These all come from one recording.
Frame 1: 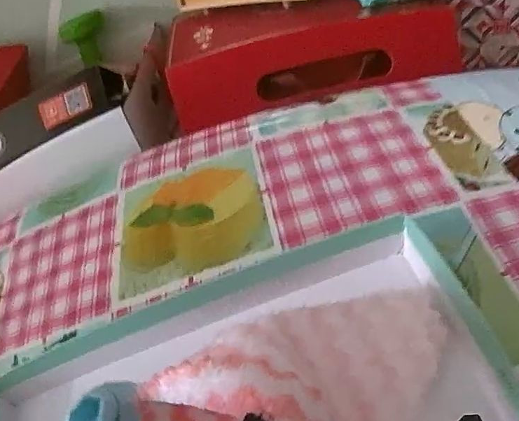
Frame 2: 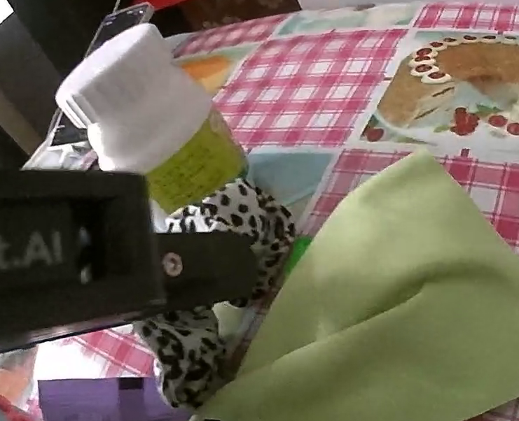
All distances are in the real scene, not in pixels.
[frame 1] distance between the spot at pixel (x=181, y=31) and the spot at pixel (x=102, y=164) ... 21 cm
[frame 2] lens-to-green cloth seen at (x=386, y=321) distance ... 11 cm
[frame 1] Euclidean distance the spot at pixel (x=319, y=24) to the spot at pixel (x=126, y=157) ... 25 cm
